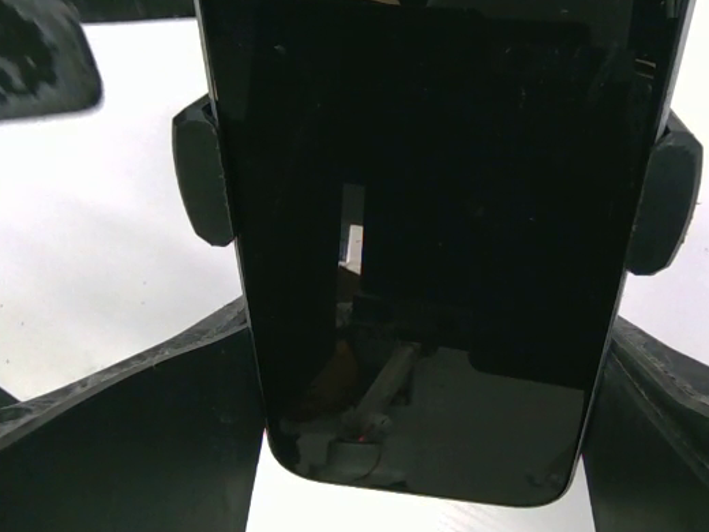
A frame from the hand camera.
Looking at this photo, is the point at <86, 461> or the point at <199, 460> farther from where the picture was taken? Farther: the point at <199, 460>
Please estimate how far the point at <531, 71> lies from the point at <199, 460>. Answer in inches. Somewhere around 3.2 in.
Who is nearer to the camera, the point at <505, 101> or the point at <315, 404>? The point at <505, 101> is nearer the lens.
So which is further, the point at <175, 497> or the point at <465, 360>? The more distant is the point at <465, 360>.
